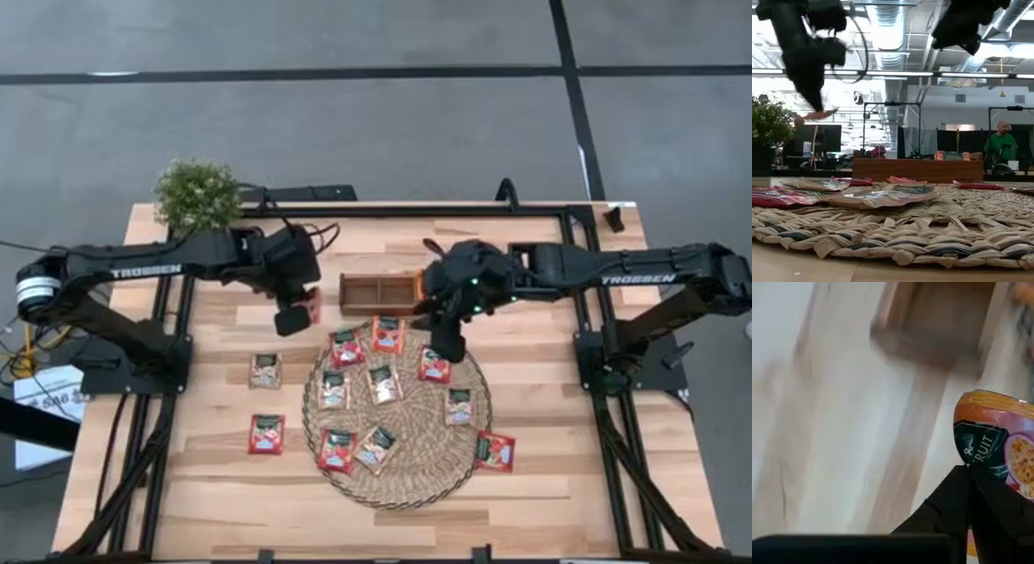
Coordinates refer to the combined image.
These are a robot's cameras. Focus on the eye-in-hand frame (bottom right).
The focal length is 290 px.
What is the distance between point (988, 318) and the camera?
18.0 cm

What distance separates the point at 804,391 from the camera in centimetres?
26.0

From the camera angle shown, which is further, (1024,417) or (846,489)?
(846,489)

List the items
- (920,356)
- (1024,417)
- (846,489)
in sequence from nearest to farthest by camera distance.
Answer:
(1024,417)
(920,356)
(846,489)

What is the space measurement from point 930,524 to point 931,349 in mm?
131

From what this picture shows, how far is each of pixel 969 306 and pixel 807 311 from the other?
0.446ft

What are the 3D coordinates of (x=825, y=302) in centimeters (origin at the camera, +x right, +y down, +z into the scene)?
(-5.6, -10.2, 26.2)

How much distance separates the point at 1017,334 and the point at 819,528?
8.76 inches

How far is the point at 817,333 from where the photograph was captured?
261mm

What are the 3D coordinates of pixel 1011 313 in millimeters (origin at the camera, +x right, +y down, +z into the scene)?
(94, -88, 225)

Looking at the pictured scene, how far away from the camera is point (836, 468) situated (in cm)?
24.9

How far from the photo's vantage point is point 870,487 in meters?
0.242

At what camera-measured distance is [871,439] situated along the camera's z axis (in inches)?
9.61

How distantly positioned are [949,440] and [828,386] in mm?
109

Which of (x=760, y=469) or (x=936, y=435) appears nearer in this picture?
(x=936, y=435)

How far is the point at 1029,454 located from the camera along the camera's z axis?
3.89 inches

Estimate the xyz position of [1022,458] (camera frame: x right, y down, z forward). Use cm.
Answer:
(4.6, 1.3, 9.9)

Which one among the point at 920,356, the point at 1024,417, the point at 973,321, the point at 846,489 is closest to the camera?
the point at 1024,417

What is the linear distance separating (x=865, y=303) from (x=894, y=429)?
108mm

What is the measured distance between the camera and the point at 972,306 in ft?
0.740

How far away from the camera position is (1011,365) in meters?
0.222

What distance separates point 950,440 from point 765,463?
0.154 m

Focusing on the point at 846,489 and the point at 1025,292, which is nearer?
the point at 1025,292
